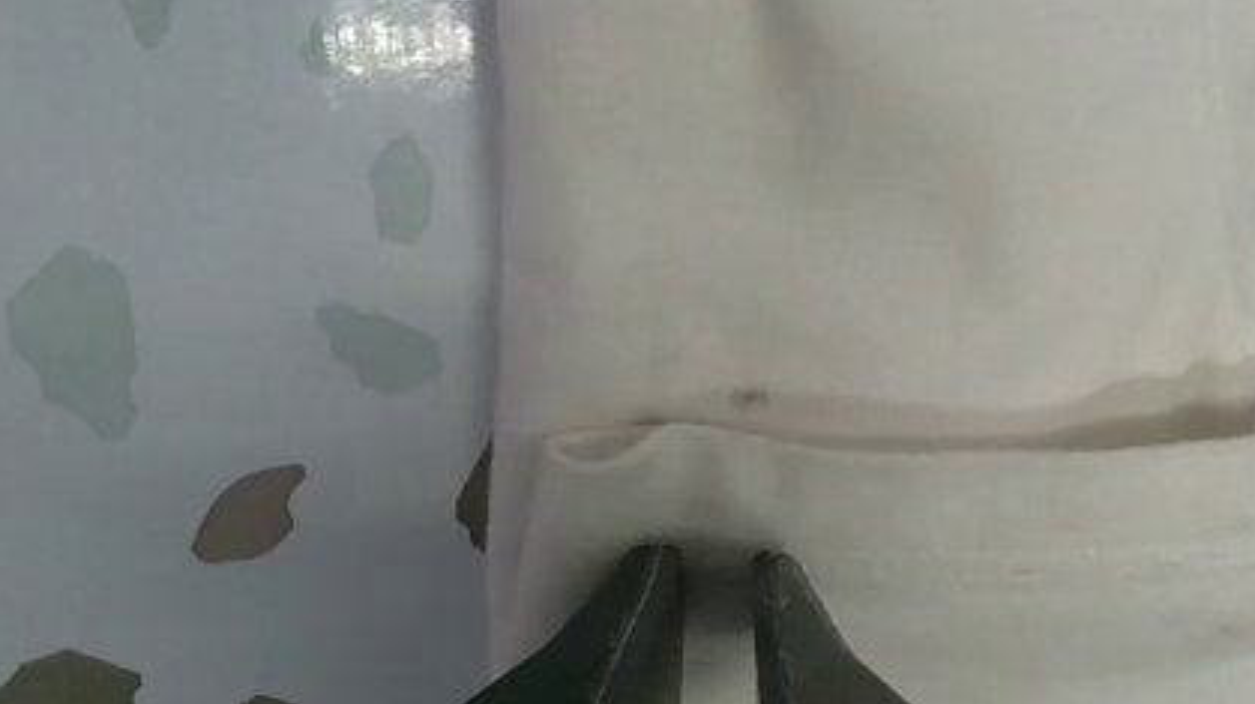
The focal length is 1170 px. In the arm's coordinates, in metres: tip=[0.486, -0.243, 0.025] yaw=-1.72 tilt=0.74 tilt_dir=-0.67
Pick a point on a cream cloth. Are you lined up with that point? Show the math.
Cream cloth: pixel (998, 106)
Spot straight below the gripper: (690, 557)
Error right in the picture ≈ 0.044 m
Error up in the picture ≈ 0.058 m
Picture right, in the arm's axes = (cos(yaw), sin(yaw)) = (cos(-1.72), sin(-1.72)) = (-0.149, -0.989)
Picture up, in the arm's axes = (-sin(yaw), cos(yaw)) = (0.989, -0.149)
Move = error right × picture right + error up × picture up = 0.044 × (-0.149, -0.989) + 0.058 × (0.989, -0.149) = (0.051, -0.052) m
Target = tip + move = (0.486, -0.243) + (0.051, -0.052) = (0.537, -0.295) m
Distance to move = √(0.051² + (-0.052)²) = 0.073 m
Lined up (within 0.02 m)? 0.073 ≥ 0.02, so no
